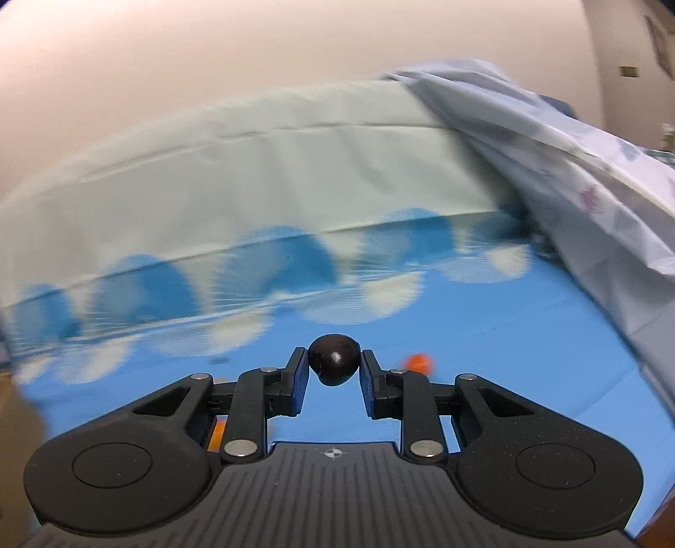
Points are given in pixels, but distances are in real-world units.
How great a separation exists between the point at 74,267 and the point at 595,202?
1052mm

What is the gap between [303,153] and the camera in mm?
596

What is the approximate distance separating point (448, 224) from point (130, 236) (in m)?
0.696

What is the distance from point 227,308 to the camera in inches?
24.48

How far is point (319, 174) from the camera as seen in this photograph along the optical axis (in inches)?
24.01

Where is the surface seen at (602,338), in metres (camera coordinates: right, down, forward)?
(0.437, 0.091, 0.372)

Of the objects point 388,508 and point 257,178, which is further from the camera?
point 257,178

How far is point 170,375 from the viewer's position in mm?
463

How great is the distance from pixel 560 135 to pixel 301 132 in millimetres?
525

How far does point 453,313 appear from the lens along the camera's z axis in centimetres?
52.0

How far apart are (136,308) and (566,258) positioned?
0.932 meters

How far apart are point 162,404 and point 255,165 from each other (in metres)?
0.581

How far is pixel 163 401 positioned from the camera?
0.075m

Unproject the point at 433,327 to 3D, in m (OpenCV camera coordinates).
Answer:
(0.161, 0.073, 0.496)

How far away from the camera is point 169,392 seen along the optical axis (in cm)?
7.8

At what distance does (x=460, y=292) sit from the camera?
0.570 m

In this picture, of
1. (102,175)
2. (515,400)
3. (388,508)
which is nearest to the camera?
(388,508)

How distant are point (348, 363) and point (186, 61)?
82.6 cm

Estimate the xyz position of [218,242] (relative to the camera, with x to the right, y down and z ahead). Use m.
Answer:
(-0.230, -0.080, 0.594)

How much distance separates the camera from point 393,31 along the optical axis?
0.671 metres

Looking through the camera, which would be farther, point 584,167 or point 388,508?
point 584,167

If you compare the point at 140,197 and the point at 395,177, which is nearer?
the point at 140,197

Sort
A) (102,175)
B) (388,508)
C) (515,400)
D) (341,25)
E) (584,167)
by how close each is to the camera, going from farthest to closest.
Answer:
(341,25)
(102,175)
(584,167)
(515,400)
(388,508)
